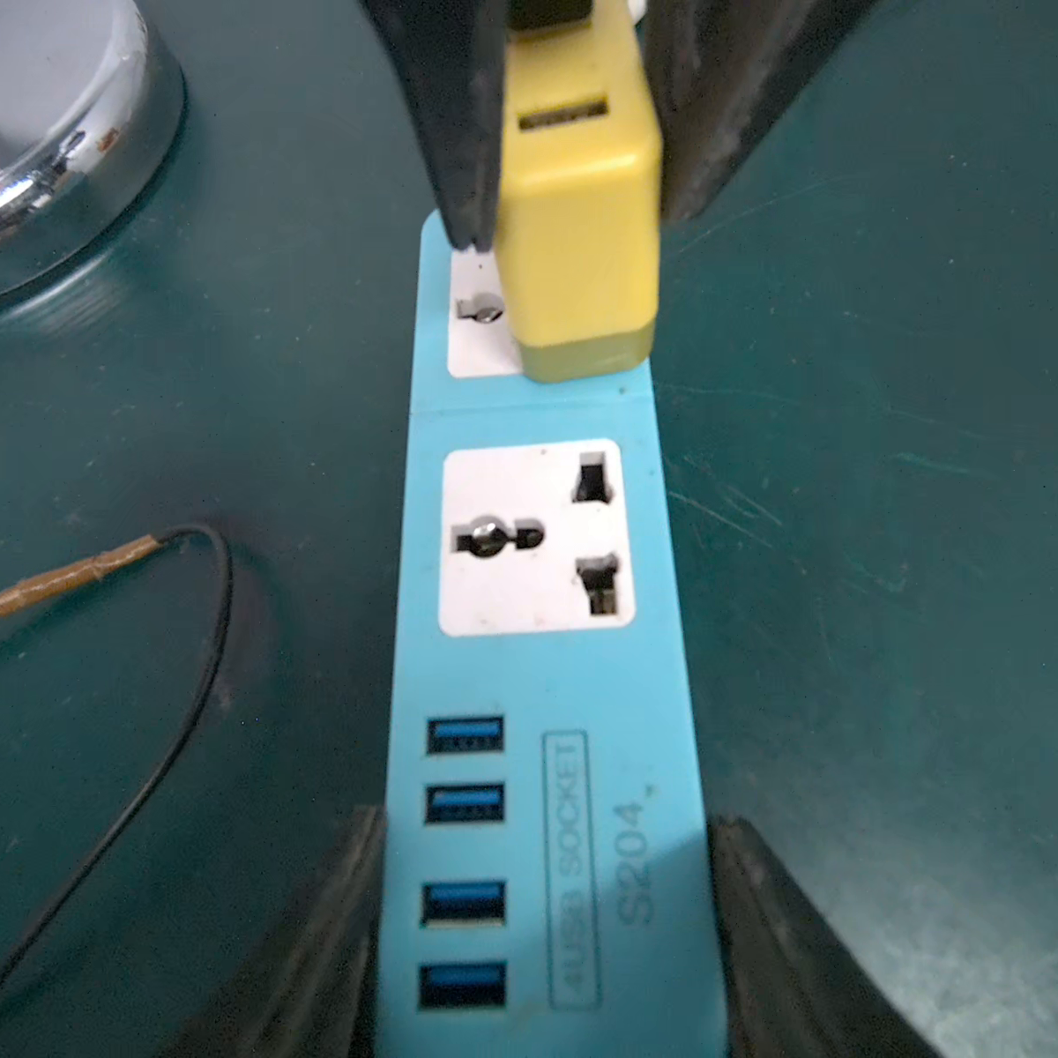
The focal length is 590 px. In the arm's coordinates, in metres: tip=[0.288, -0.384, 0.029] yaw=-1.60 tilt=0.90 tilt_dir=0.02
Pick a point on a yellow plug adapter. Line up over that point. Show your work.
Yellow plug adapter: pixel (580, 130)
Going straight down, the gripper lands at: (553, 853)
Gap right in the image: about 0.008 m
Gap up in the image: about 0.079 m
Image right, in the arm's axes = (cos(yaw), sin(yaw)) = (cos(-1.60), sin(-1.60)) = (-0.029, -1.000)
Image up, in the arm's axes = (-sin(yaw), cos(yaw)) = (1.000, -0.029)
Move = gap right * image right + gap up * image up = 0.008 * (-0.029, -1.000) + 0.079 * (1.000, -0.029) = (0.079, -0.010) m
New position = tip + move = (0.288, -0.384) + (0.079, -0.010) = (0.367, -0.394) m
Length of the move = sqrt(0.079^2 + (-0.010)^2) = 0.080 m
Already lined up (within 0.02 m)? 0.080 >= 0.02, so no
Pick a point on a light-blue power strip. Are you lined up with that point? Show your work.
Light-blue power strip: pixel (545, 935)
Going straight down, the gripper lands at: (553, 853)
Gap right in the image: about 0.001 m
Gap up in the image: about -0.008 m
Image right, in the arm's axes = (cos(yaw), sin(yaw)) = (cos(-1.60), sin(-1.60)) = (-0.029, -1.000)
Image up, in the arm's axes = (-sin(yaw), cos(yaw)) = (1.000, -0.029)
Move = gap right * image right + gap up * image up = 0.001 * (-0.029, -1.000) + (-0.008) * (1.000, -0.029) = (-0.008, -0.001) m
New position = tip + move = (0.288, -0.384) + (-0.008, -0.001) = (0.280, -0.385) m
Length of the move = sqrt((-0.008)^2 + (-0.001)^2) = 0.008 m
Lined up (within 0.02 m)? 0.008 < 0.02, so yes
